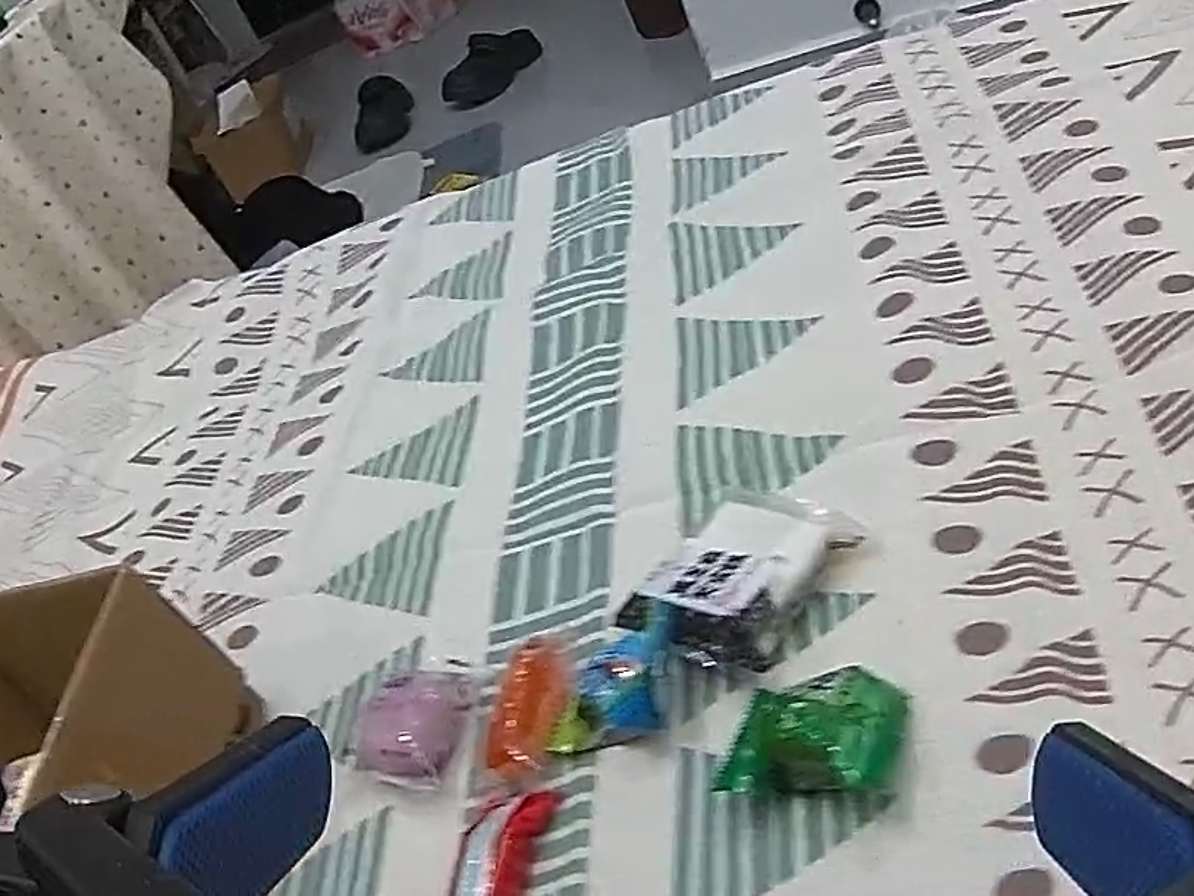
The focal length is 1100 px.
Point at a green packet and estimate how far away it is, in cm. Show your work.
Pixel: (830, 732)
Edges: (738, 730), (904, 730)
Size in the image = 904 - 738 = 166 px
Actual size ~ 5.1 cm
Depth = focal length * actual size / size in the image = 1100 * 5.1 / 166 = 33.8 cm
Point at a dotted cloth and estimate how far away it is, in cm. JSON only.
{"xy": [15, 216], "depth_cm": 92.4}
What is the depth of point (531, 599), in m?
0.447
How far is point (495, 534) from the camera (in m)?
0.485
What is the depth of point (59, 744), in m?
0.327
